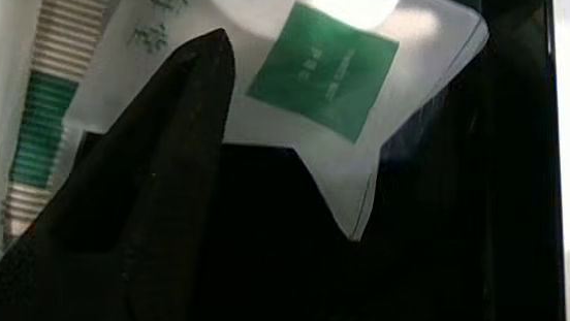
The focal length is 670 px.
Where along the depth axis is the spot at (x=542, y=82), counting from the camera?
6.0 in
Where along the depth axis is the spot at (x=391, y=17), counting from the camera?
6.9 in
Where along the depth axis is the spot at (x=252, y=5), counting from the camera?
6.9 in
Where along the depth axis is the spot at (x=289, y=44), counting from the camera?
6.9 in
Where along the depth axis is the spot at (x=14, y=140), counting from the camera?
7.0 in
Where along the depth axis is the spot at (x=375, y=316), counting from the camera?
7.8 in
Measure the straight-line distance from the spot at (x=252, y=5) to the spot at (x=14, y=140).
2.7 in
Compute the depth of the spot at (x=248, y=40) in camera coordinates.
6.9 in
